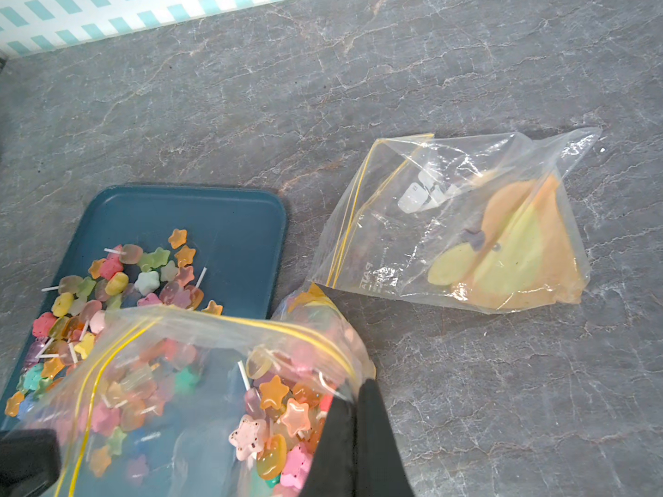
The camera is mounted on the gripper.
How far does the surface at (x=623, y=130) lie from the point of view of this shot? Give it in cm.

about 27.0cm

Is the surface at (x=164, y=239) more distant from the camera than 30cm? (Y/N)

Y

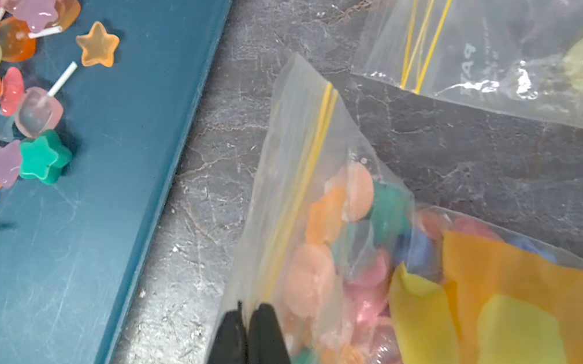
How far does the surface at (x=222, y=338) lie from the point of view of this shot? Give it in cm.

about 8.7cm

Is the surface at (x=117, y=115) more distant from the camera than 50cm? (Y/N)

N

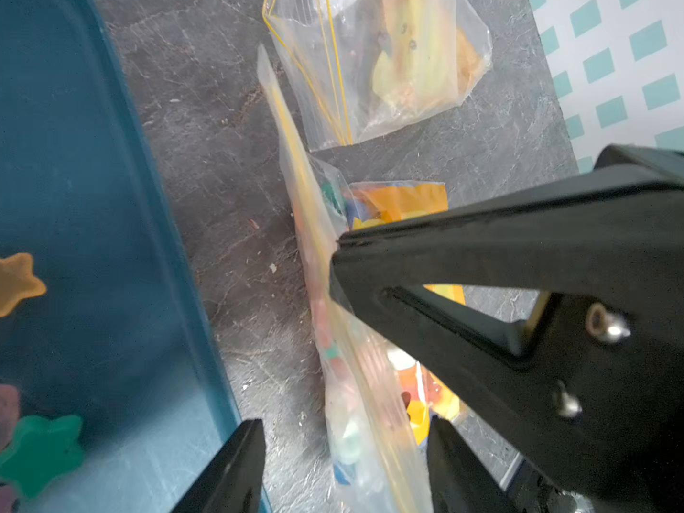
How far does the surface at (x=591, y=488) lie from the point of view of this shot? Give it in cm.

about 7.7cm

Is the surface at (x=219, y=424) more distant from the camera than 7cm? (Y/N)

Y

